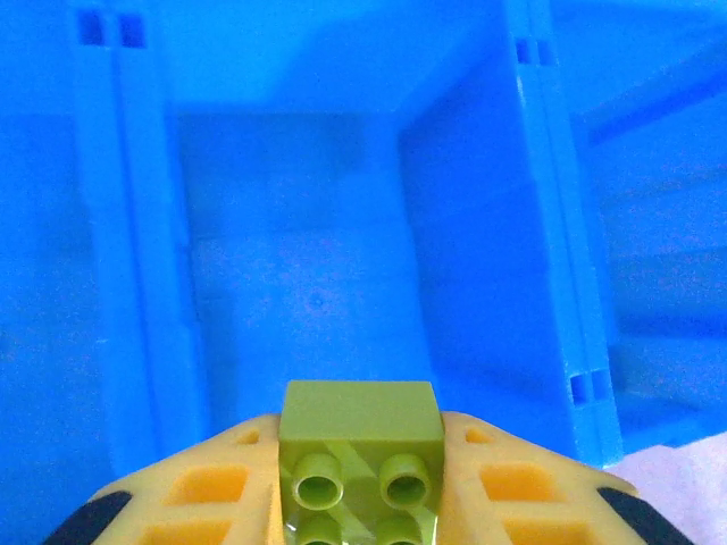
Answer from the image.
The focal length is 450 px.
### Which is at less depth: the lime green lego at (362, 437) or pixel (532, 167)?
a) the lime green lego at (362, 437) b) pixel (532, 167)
a

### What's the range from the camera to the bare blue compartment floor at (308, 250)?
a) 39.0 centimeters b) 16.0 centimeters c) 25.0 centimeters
c

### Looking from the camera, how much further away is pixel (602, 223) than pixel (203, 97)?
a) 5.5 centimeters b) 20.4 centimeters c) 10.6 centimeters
c

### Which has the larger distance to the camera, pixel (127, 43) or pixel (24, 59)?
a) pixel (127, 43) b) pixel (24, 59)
b

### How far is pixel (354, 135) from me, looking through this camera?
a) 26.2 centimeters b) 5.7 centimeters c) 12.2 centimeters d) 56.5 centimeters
a

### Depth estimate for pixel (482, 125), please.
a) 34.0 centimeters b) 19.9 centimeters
b

